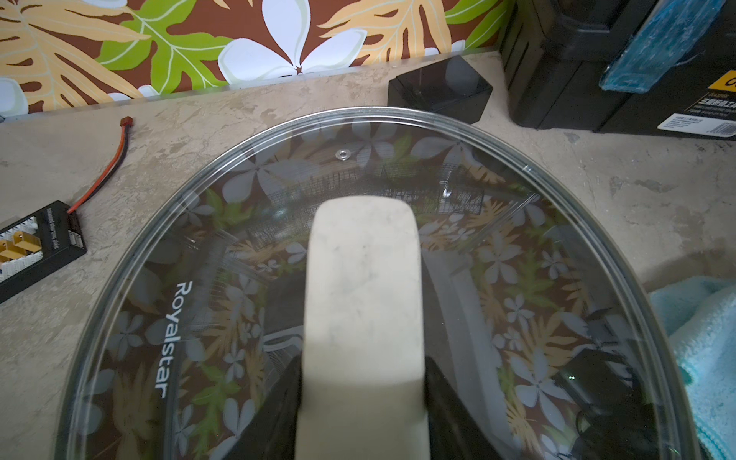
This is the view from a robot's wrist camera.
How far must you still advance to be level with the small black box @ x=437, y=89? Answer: Close to 267 millimetres.
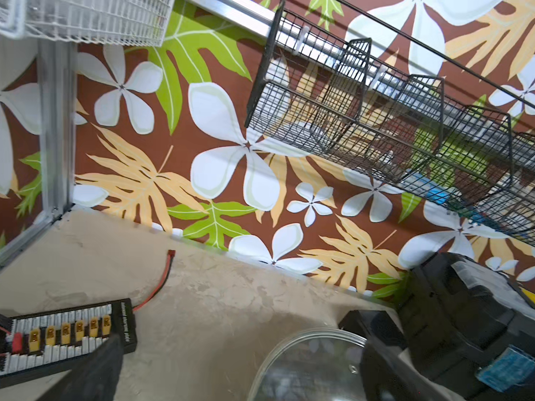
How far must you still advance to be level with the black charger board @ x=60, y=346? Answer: Close to 123 millimetres.
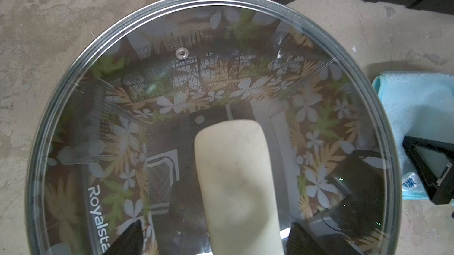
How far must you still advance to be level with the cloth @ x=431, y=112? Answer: Close to 189 millimetres.
